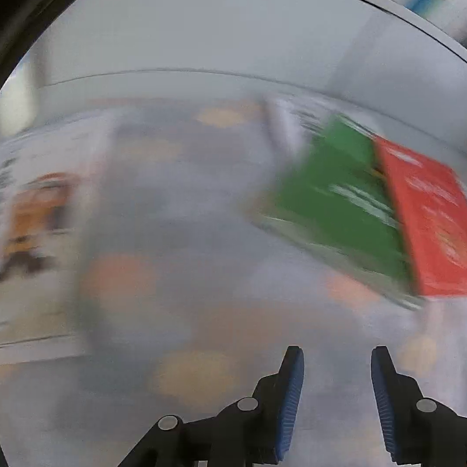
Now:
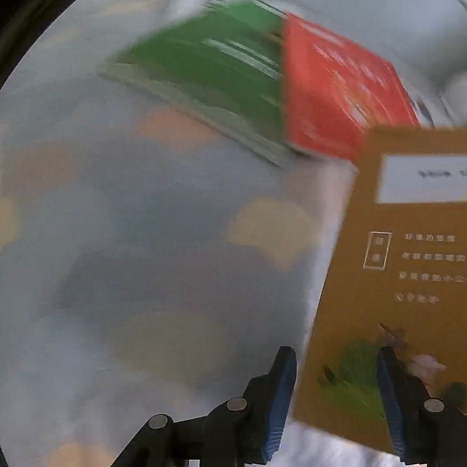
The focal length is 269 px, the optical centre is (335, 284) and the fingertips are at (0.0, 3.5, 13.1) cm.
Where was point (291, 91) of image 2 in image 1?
[411, 242]
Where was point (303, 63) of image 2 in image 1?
[407, 205]
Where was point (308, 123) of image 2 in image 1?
[428, 275]
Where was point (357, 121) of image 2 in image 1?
[452, 257]
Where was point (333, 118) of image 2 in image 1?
[439, 262]
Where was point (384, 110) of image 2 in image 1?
[461, 231]
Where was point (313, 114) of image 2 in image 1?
[430, 264]
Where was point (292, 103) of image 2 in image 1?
[416, 256]
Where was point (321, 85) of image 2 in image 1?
[425, 228]
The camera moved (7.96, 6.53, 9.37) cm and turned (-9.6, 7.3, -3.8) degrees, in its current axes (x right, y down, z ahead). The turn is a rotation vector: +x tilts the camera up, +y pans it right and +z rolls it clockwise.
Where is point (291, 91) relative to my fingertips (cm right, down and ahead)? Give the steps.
Match in image 1: (411, 242)
Lens distortion: too large to triangulate
Estimated depth ≈ 16.1 cm
Right of the camera ≈ -3.3 cm
Down from the camera ≈ -14.4 cm
Offset = (right, down, depth) - fingertips = (-3.3, -14.4, 16.1) - (0.0, 3.5, 13.1) = (-3.3, -17.9, 3.0) cm
Between the fingers? no
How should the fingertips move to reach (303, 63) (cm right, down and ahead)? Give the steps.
Match in image 1: (407, 205)
Lens distortion: too large to triangulate
Estimated depth ≈ 17.5 cm
Right of the camera ≈ -2.8 cm
Down from the camera ≈ -19.3 cm
Offset = (right, down, depth) - fingertips = (-2.8, -19.3, 17.5) - (0.0, 3.5, 13.1) = (-2.8, -22.8, 4.4) cm
Between the fingers? no
